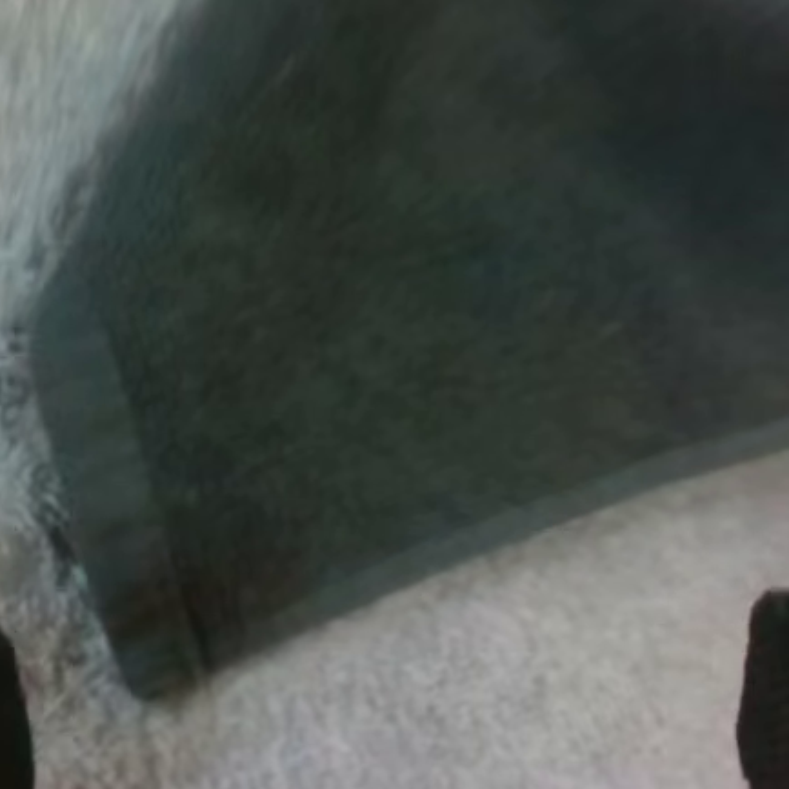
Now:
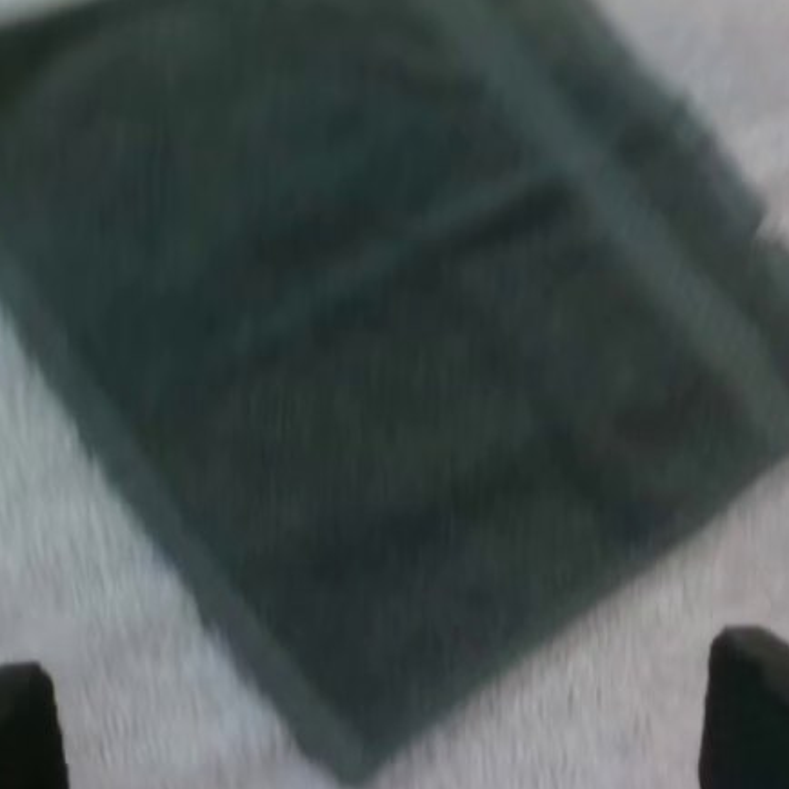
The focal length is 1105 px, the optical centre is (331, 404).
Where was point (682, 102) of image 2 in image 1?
out of view
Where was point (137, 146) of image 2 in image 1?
out of view
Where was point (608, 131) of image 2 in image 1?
out of view
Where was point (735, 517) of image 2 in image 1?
[781, 485]
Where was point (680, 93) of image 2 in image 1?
out of view
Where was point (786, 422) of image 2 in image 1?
out of view
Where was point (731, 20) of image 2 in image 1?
out of view
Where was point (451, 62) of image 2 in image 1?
out of view
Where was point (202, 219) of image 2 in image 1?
out of view
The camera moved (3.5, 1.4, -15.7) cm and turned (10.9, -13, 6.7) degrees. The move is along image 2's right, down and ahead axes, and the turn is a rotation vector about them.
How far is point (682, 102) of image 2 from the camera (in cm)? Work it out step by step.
Match in image 1: out of view, so can't triangulate
Estimated depth ≈ 46.9 cm
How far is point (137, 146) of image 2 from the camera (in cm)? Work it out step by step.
Match in image 1: out of view, so can't triangulate
Estimated depth ≈ 38.5 cm
